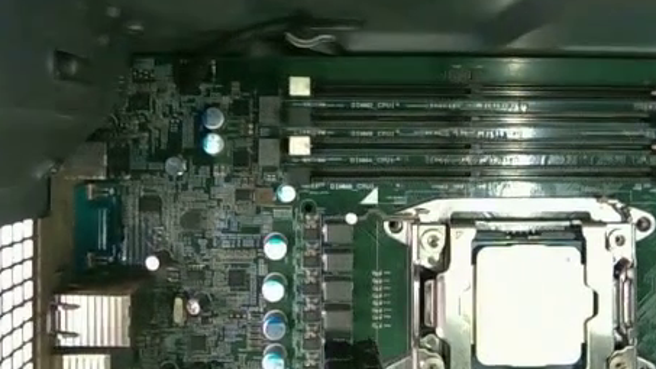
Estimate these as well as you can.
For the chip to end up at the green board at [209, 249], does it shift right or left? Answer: left
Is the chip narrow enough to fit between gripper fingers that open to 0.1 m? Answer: Yes
